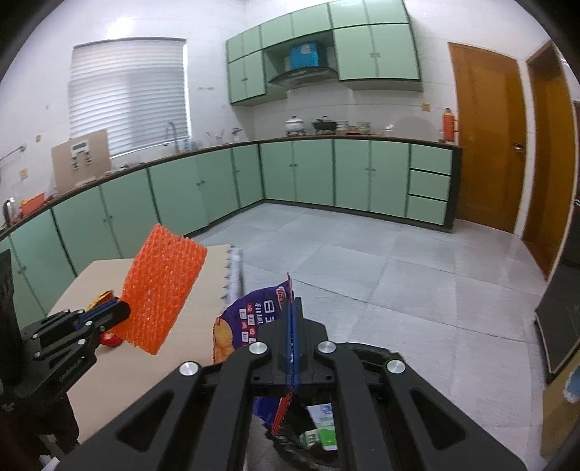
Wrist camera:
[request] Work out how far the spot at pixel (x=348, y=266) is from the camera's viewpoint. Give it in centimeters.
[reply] 138.4
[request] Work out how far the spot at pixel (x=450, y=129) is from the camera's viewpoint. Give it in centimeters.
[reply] 139.4
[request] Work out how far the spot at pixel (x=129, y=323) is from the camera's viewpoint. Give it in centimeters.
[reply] 15.5
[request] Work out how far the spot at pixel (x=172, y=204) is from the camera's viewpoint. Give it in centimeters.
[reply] 172.7
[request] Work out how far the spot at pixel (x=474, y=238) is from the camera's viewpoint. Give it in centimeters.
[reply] 155.8
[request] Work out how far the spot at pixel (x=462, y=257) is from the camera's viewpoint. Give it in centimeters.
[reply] 131.8
